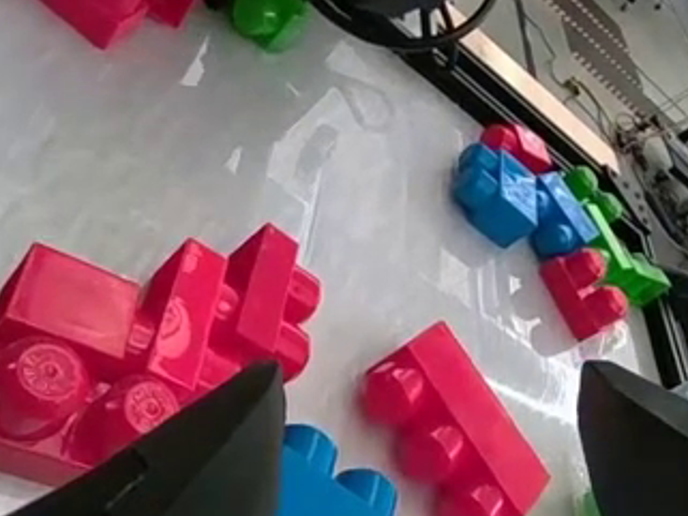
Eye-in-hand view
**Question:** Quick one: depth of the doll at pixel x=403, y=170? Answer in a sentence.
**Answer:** I don't see the doll anywhere in the frame.

**Question:** Depth estimate for the surface at x=650, y=437, please. Tell me briefly.
**Answer:** Maybe 3.3 inches.

**Question:** Locate a red block with one point.
**Answer:** x=455, y=431

